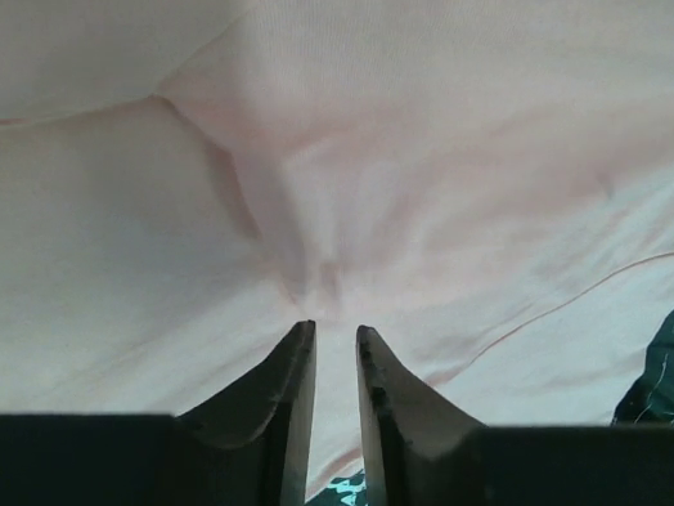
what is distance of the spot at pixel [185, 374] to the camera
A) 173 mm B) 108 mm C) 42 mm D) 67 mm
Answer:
A
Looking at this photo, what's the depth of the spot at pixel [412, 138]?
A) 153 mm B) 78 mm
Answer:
A
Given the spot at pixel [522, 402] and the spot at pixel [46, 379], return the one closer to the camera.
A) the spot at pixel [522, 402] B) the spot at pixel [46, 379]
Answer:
B
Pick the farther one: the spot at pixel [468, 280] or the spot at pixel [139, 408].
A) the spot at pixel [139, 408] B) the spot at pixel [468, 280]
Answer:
B
